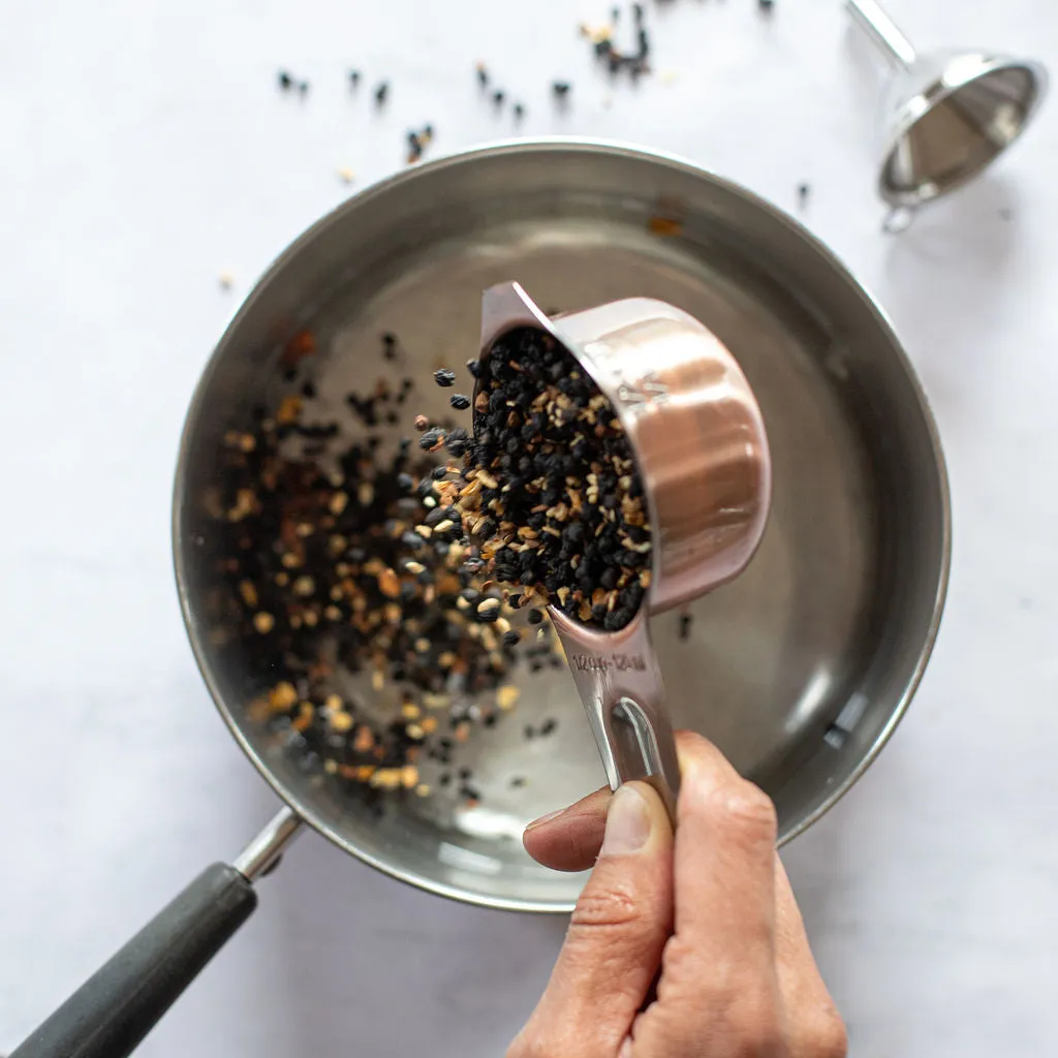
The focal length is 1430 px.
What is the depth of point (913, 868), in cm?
44.4
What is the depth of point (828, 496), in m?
0.453
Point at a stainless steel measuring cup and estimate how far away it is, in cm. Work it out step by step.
Position in the image: (680, 494)
Edges: (651, 300), (672, 811)
Span in the image = sqrt((672 - 651)^2 + (811 - 300)^2) = 511 px
Real span ≈ 11.8 cm
Depth = focal length * real span / span in the image = 1430 * 11.8 / 511 = 33.0 cm
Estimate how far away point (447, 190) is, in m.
0.434
